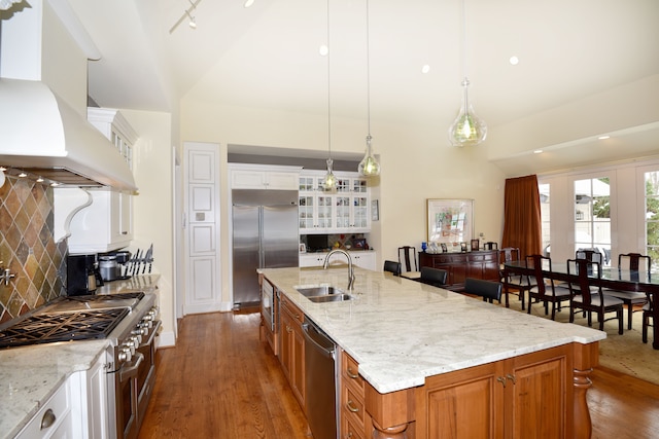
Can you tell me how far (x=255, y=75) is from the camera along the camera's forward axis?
457cm

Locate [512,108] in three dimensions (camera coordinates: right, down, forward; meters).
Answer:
(3.27, -1.99, 5.82)

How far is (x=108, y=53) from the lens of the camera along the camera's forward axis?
244 cm

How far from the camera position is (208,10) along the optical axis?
3.02m

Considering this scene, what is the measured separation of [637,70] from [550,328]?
4.62m

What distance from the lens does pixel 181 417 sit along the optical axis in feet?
7.71

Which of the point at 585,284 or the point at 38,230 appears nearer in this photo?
the point at 38,230

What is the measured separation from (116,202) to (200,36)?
190 cm

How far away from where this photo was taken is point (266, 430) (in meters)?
2.21

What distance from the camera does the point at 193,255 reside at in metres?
5.02

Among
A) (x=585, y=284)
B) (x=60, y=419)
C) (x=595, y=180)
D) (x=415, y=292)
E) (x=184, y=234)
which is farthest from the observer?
(x=595, y=180)

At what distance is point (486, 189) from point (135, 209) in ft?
21.9

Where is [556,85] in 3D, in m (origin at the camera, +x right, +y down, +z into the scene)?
(3.44, -2.03, 4.94)

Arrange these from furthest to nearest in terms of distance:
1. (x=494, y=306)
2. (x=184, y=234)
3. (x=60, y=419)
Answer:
1. (x=184, y=234)
2. (x=494, y=306)
3. (x=60, y=419)

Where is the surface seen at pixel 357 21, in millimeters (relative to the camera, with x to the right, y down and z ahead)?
(340, -2386, 3914)

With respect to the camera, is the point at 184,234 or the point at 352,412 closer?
the point at 352,412

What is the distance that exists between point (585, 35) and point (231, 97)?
471 cm

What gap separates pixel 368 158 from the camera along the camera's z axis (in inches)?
129

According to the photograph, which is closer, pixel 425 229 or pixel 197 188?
pixel 197 188

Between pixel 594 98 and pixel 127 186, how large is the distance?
6.21 meters

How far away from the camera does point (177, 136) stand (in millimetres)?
4453

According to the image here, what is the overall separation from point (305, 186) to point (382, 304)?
14.0ft

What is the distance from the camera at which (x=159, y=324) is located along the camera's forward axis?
9.00 feet
